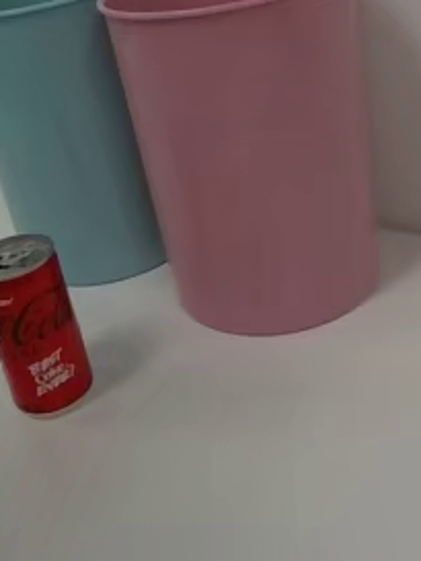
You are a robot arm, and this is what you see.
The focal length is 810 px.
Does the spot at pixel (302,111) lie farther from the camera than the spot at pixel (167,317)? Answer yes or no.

No

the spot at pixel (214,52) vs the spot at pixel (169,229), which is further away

The spot at pixel (169,229)

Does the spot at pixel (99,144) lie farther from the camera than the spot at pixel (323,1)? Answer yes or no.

Yes

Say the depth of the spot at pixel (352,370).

49.8 cm

